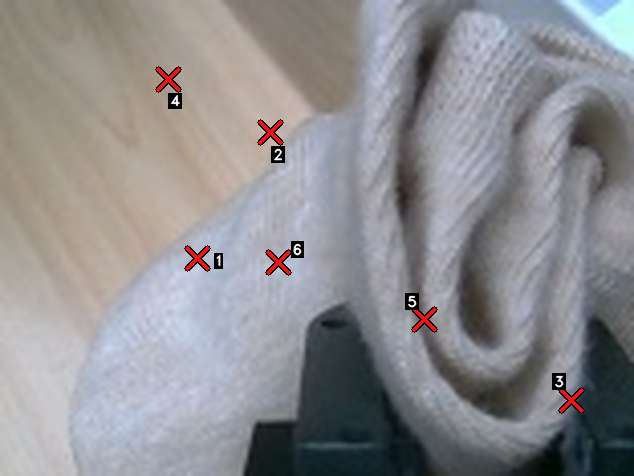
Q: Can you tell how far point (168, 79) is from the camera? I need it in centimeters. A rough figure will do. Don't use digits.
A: twenty-eight centimetres
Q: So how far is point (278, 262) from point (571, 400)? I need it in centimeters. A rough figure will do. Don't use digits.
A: three centimetres
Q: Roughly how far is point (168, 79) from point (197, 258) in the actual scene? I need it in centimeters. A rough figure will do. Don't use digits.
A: nineteen centimetres
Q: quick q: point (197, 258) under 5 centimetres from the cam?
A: no
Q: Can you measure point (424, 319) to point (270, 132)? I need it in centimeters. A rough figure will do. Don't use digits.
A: twenty centimetres
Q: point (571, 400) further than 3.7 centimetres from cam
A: yes
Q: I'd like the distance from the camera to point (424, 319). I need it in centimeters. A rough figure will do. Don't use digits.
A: eight centimetres
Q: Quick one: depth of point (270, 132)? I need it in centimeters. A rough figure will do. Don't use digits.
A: twenty-seven centimetres
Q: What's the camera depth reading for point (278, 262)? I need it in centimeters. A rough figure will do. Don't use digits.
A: nine centimetres
